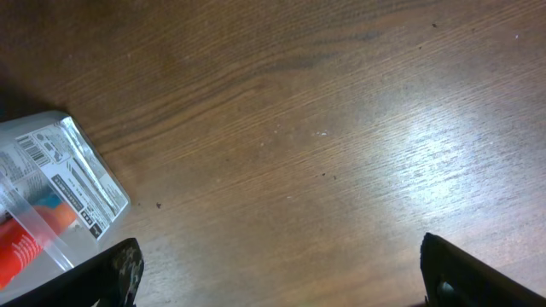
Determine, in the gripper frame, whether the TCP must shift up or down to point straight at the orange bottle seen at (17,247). Move the gripper down.
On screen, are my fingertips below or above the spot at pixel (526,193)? In the camera image, the fingertips are below the spot at pixel (526,193).
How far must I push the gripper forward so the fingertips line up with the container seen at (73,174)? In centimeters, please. Looks like 11.0cm.
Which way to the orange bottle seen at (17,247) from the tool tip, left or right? Should be left.
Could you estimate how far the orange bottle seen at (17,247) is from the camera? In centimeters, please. 16.5cm or so.
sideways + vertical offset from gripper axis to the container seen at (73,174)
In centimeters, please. It's 15.1cm left and 3.1cm down.
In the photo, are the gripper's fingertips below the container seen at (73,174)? Yes.
